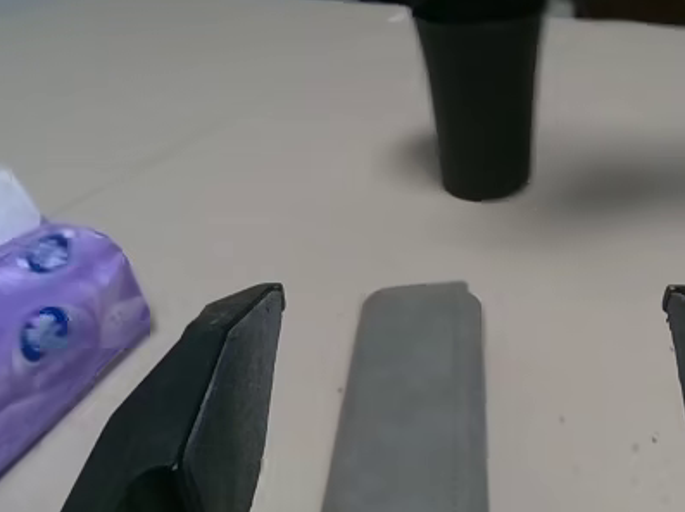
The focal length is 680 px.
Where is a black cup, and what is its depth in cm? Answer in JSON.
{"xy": [478, 92], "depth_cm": 38.6}
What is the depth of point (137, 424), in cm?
8.1
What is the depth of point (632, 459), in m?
0.265
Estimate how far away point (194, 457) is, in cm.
7.9
